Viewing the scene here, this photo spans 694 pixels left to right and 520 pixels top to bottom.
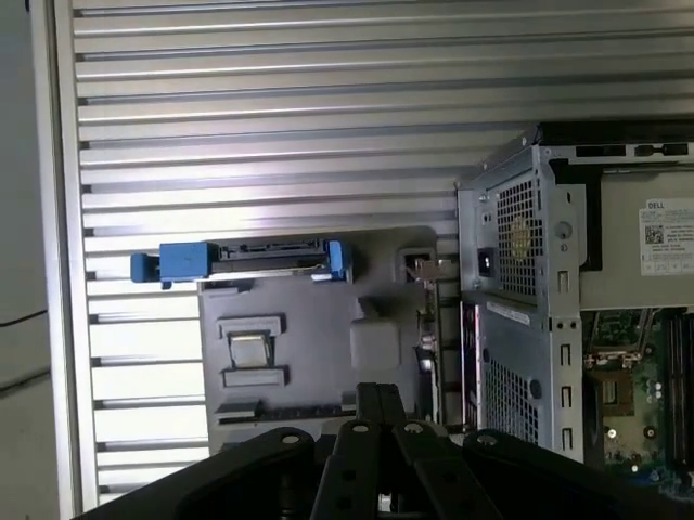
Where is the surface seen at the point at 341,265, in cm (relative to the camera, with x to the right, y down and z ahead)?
(-0.4, 0.0, 22.5)

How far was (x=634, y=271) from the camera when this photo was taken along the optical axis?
0.773 feet

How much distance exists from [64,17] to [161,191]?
17.9cm

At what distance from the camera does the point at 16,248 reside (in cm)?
119.9

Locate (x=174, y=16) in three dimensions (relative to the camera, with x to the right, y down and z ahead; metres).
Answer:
(-0.158, -0.225, 0.384)

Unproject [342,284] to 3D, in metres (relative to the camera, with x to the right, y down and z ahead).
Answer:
(-0.005, 0.017, 0.381)

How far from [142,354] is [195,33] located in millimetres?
297

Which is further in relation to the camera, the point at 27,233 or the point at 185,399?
the point at 27,233

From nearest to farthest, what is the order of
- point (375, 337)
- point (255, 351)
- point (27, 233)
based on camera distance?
point (375, 337) → point (255, 351) → point (27, 233)

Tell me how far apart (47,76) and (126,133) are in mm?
86

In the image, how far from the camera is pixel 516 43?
387 mm

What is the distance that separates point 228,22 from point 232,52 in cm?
2.8

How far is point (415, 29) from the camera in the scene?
38.6 cm

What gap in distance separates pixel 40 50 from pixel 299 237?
289mm

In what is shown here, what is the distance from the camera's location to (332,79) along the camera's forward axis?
386 millimetres

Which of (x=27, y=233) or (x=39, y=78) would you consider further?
(x=27, y=233)

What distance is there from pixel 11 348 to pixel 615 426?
1435 mm

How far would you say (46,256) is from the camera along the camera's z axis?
0.384m

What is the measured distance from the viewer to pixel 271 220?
38.8 cm

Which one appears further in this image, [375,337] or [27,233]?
[27,233]

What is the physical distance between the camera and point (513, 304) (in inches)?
10.65

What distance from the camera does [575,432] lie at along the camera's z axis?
0.221 m

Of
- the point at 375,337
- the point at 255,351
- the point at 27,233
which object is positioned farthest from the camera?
the point at 27,233
